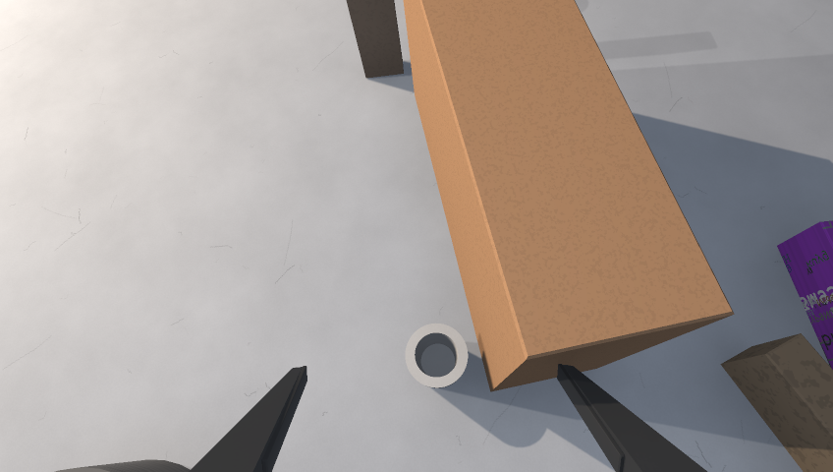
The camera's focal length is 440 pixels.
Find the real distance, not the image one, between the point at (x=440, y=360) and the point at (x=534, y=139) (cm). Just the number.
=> 13.7
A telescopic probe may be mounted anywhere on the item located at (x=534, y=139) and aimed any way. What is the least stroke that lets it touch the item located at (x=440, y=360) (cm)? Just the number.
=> 0.9
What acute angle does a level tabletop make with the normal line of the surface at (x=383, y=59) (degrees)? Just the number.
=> 0
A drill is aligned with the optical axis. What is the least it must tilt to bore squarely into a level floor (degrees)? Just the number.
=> 24
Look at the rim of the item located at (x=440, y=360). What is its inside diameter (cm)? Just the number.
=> 2.1
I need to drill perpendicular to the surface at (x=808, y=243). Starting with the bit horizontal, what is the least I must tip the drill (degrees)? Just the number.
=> 0
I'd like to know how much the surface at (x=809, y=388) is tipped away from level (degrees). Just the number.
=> 0
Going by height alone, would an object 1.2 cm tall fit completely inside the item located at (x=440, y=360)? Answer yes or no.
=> Yes.
